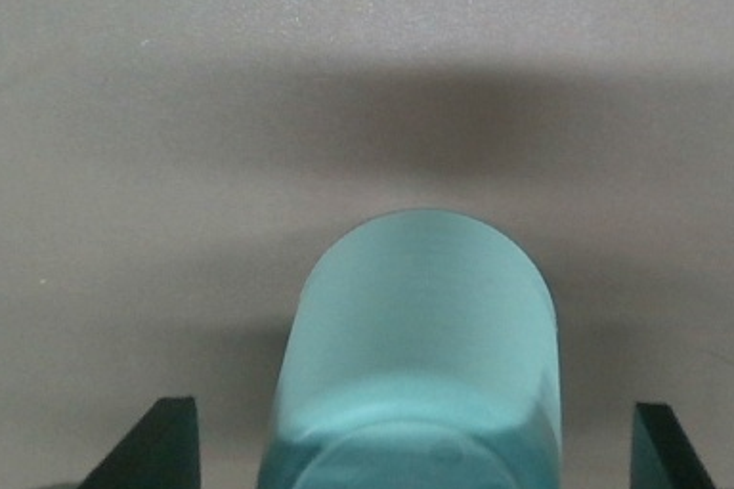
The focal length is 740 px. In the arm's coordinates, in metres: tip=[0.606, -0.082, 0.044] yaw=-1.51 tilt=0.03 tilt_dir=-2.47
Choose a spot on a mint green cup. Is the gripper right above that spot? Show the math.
Mint green cup: at (410, 426)
Where the gripper would land: (422, 421)
Error right in the image ≈ -0.001 m
Error up in the image ≈ 0.018 m
Image right, in the arm's axes = (cos(yaw), sin(yaw)) = (cos(-1.51), sin(-1.51)) = (0.061, -0.998)
Image up, in the arm's axes = (-sin(yaw), cos(yaw)) = (0.998, 0.061)
Move = error right * image right + error up * image up = -0.001 * (0.061, -0.998) + 0.018 * (0.998, 0.061) = (0.018, 0.002) m
Goal = tip + move = (0.606, -0.082) + (0.018, 0.002) = (0.624, -0.080) m
Length of the move = sqrt(0.018^2 + 0.002^2) = 0.018 m
Lined up (within 0.02 m)? 0.018 < 0.02, so yes
